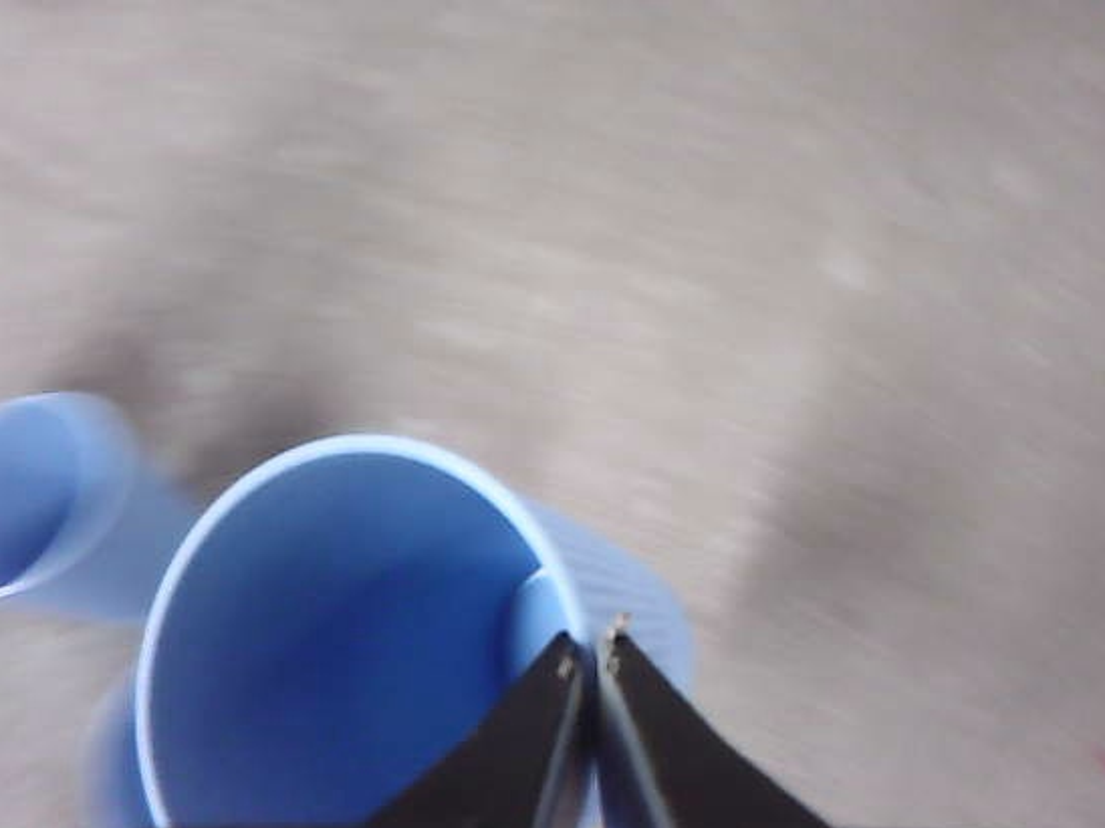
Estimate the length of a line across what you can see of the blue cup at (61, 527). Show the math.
Actual size ≈ 8.7 cm
Opposite edges: (52, 609), (76, 393)
Size in the image = √((76 − 52)² + (609 − 393)²) = 217 px
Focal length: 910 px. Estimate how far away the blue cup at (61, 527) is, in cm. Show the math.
Depth = focal length × actual size / size in the image = 910 × 8.7 / 217 = 36.5 cm
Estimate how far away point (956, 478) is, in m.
0.385
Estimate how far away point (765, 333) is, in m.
0.428
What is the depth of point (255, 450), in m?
0.459
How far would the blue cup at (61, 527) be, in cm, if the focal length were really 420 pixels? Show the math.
Depth = focal length × actual size / size in the image = 420 × 8.7 / 217 = 16.8 cm
